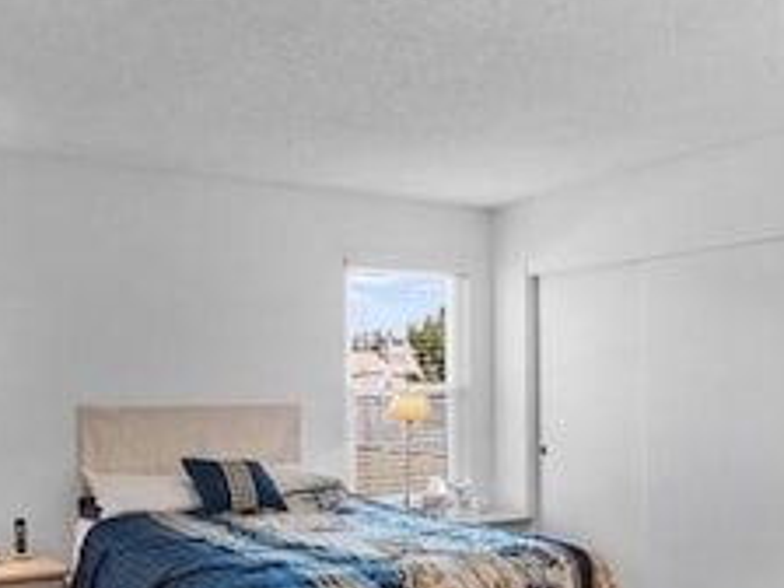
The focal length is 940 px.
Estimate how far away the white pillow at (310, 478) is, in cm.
477.3
